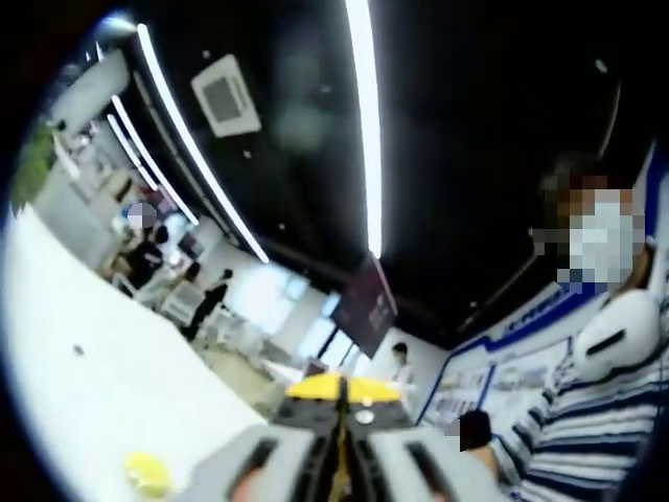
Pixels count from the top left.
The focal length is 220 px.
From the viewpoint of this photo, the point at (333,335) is 3.4 feet away.
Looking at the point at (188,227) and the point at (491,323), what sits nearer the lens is the point at (491,323).
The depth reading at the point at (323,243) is 11.9 feet.
